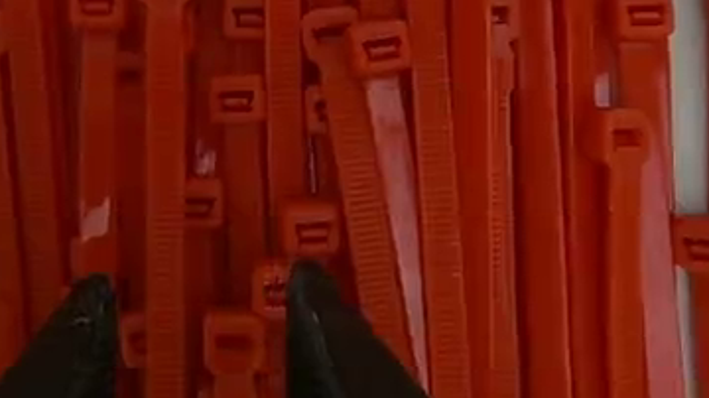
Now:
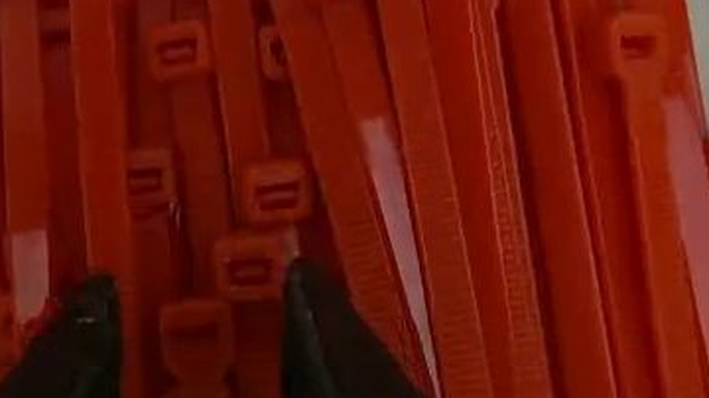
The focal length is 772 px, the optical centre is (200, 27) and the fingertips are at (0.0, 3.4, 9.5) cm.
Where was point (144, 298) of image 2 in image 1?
[191, 307]
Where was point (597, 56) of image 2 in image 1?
[591, 142]
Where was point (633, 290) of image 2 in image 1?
[596, 335]
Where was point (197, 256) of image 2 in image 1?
[237, 275]
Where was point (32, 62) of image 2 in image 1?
[108, 95]
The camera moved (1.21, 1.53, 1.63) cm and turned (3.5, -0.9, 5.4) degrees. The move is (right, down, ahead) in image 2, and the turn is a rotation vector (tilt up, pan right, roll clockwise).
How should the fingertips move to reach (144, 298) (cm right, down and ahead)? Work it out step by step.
Same point in image 1: (191, 307)
Lens distortion: small
Corrected for the turn = (191, 307) rotated by (-3.5, 0.9, -5.4) degrees = (232, 361)
Disparity in x = 232 - 144 = 88 px
Pixels from centre = 232 - 200 = 32 px
Depth = (focal length * move right - pixels from centre * move ahead) / disparity = (772 * 1.21 - 32 * 1.63) / 88 = (934.12 - 52.16) / 88 = 881.96 / 88 = 10.0 cm
Right of the camera = (x - centre x) * depth / focal length = (144 - 200) * 10.0 / 772 = -0.7 cm
Down from the camera = (y - centre y) * depth / focal length = (298 - 27) * 10.0 / 772 = 3.5 cm
From the fingertips = (right, down, depth) - fingertips = (-0.7, 3.5, 10.0) - (0.0, 3.4, 9.5) = (-0.7, 0.1, 0.5) cm
Between the fingers? yes
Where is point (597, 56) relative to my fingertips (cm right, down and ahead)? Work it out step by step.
Same point in image 1: (591, 142)
Lens distortion: small
Corrected for the turn = (591, 142) rotated by (-3.5, 0.9, -5.4) degrees = (622, 153)
Disparity in y = 153 - 56 = 97 px
Pixels from centre = 153 - 27 = 126 px
Depth = (focal length * move down - pixels from centre * move ahead) / disparity = (772 * 1.53 - 126 * 1.63) / 97 = (1181.16 - 205.38) / 97 = 975.78 / 97 = 10.1 cm
Right of the camera = (x - centre x) * depth / focal length = (597 - 200) * 10.1 / 772 = 5.2 cm
Down from the camera = (y - centre y) * depth / focal length = (56 - 27) * 10.1 / 772 = 0.4 cm
From the fingertips = (right, down, depth) - fingertips = (5.2, 0.4, 10.1) - (0.0, 3.4, 9.5) = (5.2, -3.0, 0.6) cm
Between the fingers? no
